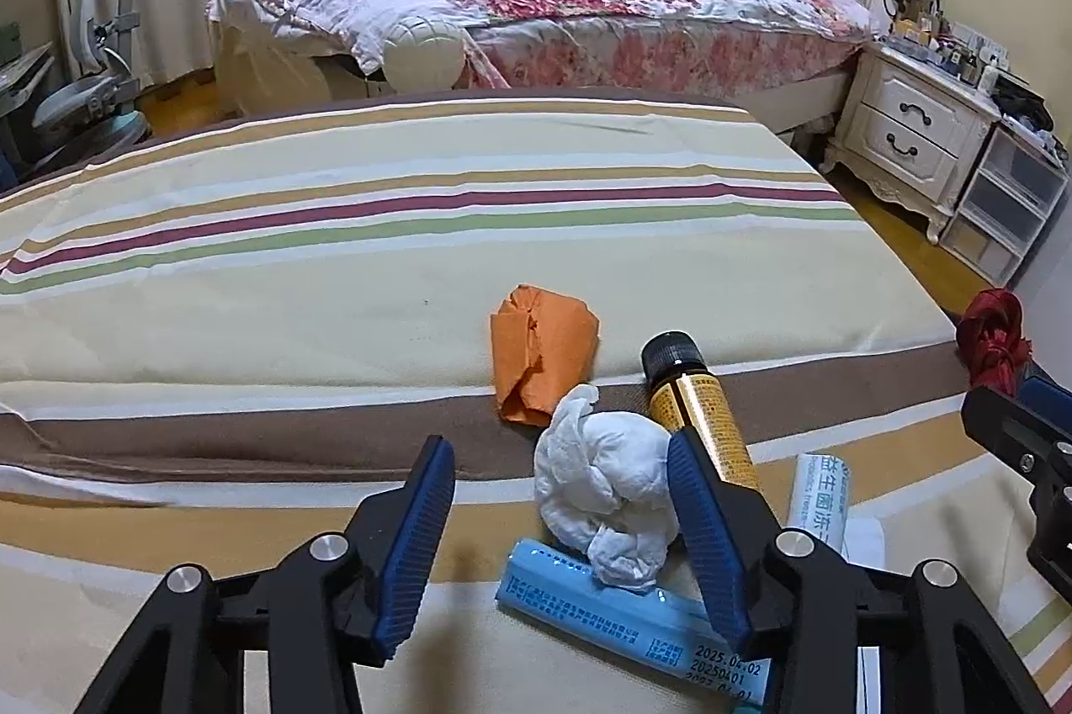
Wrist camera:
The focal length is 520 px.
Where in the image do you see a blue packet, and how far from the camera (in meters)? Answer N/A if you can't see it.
621,621, 0.108 m
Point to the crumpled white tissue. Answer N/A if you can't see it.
604,494
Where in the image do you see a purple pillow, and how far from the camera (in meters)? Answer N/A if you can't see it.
N/A
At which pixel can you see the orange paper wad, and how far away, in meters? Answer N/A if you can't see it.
541,347, 0.161 m
